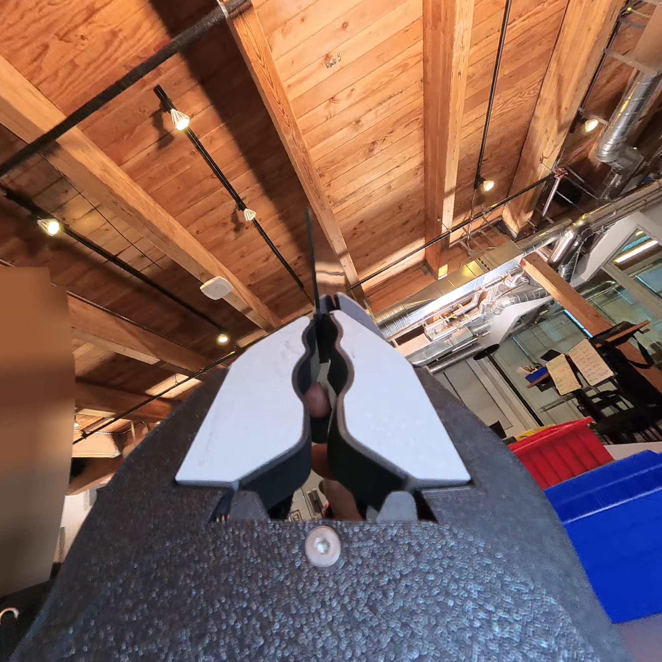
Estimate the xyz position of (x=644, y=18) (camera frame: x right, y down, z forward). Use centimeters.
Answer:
(245.5, -245.2, 247.5)

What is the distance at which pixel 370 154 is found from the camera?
285.9 cm

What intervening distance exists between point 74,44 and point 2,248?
157.7 centimetres

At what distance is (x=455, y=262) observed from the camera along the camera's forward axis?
4656 millimetres

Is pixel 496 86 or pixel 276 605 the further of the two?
pixel 496 86

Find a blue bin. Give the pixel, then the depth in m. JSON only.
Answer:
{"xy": [620, 520], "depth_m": 0.336}

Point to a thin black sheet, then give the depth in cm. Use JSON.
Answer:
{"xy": [312, 261], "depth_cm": 17.9}

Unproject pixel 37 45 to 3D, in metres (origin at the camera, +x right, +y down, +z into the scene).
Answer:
(-1.533, -1.482, 1.544)

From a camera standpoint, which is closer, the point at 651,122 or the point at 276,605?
the point at 276,605

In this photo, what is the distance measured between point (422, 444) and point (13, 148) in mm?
2867

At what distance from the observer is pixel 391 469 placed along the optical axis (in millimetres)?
65

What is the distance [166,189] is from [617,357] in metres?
4.129

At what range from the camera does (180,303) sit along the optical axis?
10.679 feet

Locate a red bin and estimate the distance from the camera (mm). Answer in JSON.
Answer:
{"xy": [559, 455], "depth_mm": 750}

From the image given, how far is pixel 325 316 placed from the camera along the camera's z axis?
0.427 feet

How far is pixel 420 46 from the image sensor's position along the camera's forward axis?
2.314m

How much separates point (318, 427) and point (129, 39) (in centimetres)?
250.5

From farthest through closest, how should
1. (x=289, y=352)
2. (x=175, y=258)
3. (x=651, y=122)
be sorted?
1. (x=651, y=122)
2. (x=175, y=258)
3. (x=289, y=352)

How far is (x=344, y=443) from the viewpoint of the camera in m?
0.070

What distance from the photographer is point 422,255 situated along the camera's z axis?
15.037 ft
